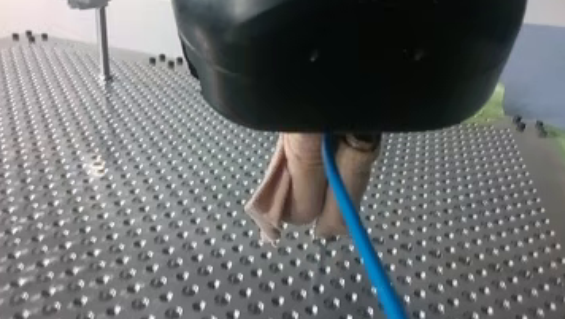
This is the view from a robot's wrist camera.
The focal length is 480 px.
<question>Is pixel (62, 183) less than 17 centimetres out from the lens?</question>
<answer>No.</answer>
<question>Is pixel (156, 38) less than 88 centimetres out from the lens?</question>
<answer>No.</answer>
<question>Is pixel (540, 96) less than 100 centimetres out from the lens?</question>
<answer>Yes.</answer>
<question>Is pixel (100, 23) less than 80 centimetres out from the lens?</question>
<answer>Yes.</answer>
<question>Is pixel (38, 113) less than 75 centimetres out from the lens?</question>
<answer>Yes.</answer>
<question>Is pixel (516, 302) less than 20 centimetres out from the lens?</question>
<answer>No.</answer>
